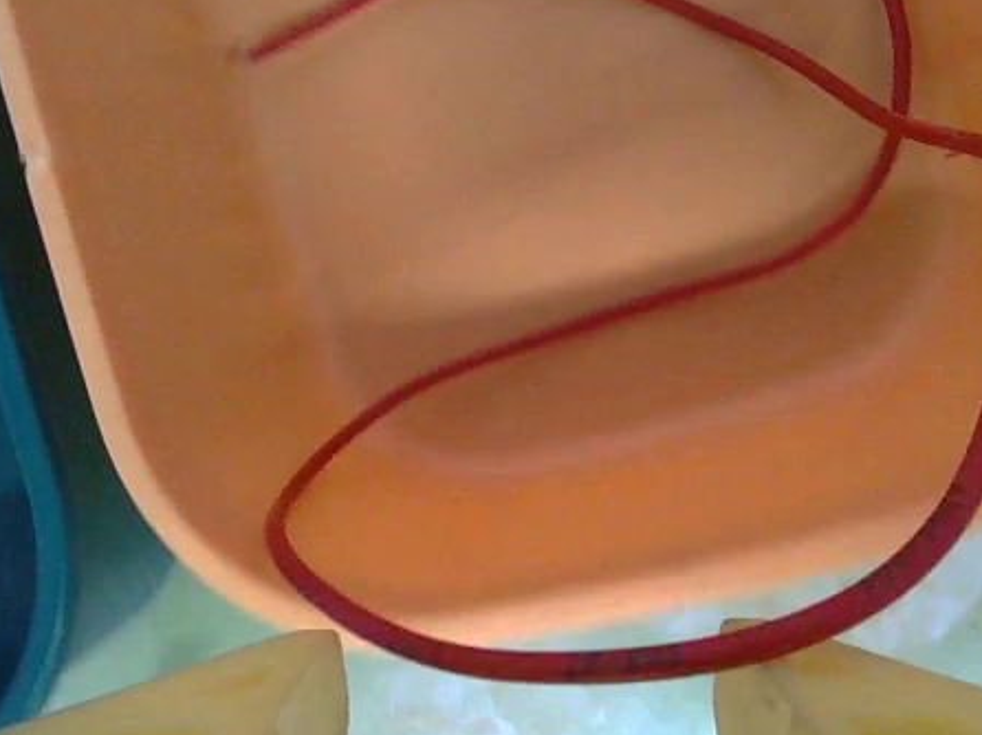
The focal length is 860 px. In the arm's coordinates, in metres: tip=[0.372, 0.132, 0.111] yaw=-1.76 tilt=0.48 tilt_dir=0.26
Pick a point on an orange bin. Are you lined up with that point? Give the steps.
Orange bin: at (511, 152)
Going straight down, the gripper lands at: (590, 556)
Offset right in the image ≈ -0.021 m
Offset up in the image ≈ 0.074 m
Image right, in the arm's axes = (cos(yaw), sin(yaw)) = (cos(-1.76), sin(-1.76)) = (-0.188, -0.982)
Image up, in the arm's axes = (-sin(yaw), cos(yaw)) = (0.982, -0.188)
Move = offset right × image right + offset up × image up = -0.021 × (-0.188, -0.982) + 0.074 × (0.982, -0.188) = (0.077, 0.007) m
Target = tip + move = (0.372, 0.132) + (0.077, 0.007) = (0.449, 0.139) m
Distance to move = √(0.077² + 0.007²) = 0.077 m
Lined up (within 0.02 m)? 0.077 ≥ 0.02, so no
